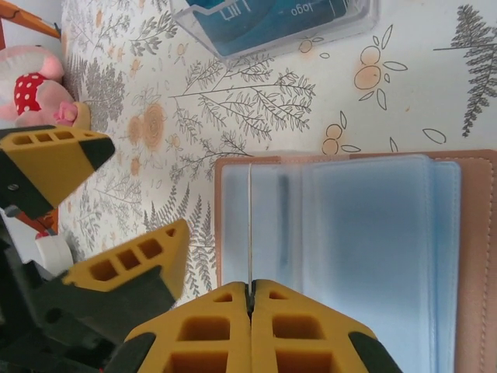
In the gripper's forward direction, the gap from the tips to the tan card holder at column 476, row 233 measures 2.4 cm.
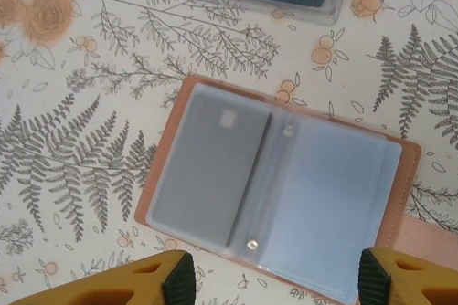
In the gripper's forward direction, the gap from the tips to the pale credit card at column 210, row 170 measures 12.4 cm.
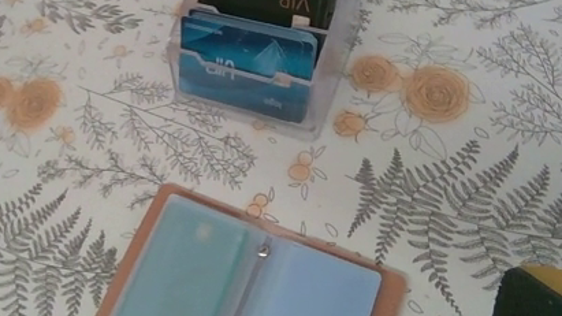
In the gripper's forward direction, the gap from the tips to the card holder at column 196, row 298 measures 15.7 cm.
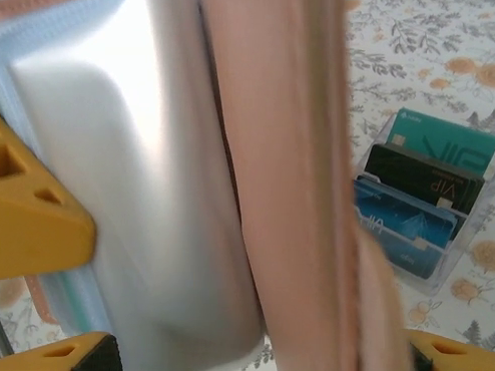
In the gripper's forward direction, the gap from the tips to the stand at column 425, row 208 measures 21.2 cm.
